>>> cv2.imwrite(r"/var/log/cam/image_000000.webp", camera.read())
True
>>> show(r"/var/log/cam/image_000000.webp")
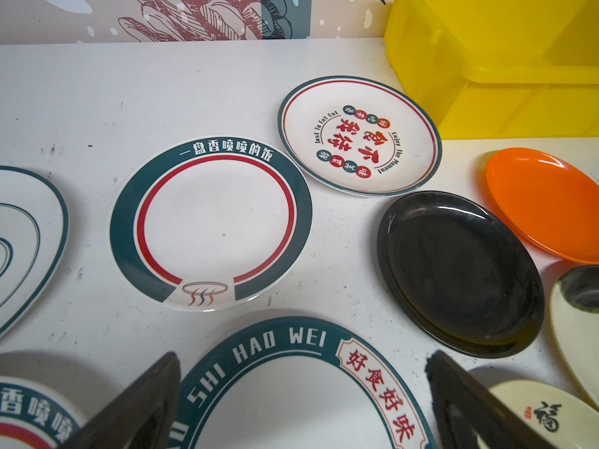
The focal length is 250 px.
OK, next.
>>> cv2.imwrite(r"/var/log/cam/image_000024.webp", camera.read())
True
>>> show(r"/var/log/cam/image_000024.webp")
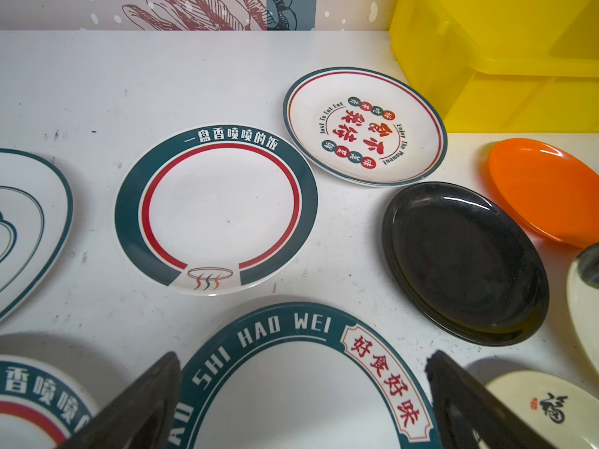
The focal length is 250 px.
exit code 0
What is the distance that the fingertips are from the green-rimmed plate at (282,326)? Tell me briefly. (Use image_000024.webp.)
That's about 9.8 cm.

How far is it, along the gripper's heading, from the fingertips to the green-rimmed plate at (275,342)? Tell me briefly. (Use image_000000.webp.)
That'd be 6.9 cm.

